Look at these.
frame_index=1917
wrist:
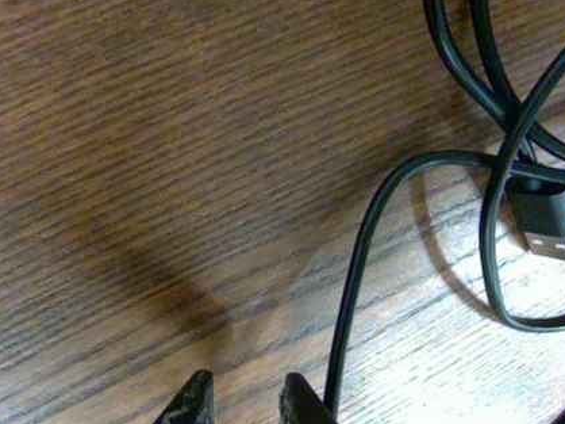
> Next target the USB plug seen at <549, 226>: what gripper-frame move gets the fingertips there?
3.1 inches right, 0.9 inches up and 1.4 inches forward.
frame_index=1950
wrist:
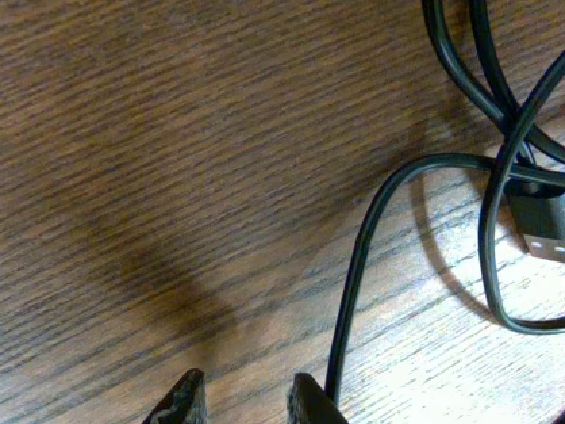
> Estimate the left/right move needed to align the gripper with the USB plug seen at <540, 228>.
3.1 inches right.
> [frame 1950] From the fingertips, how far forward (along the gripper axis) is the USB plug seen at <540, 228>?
Approximately 1.5 inches.
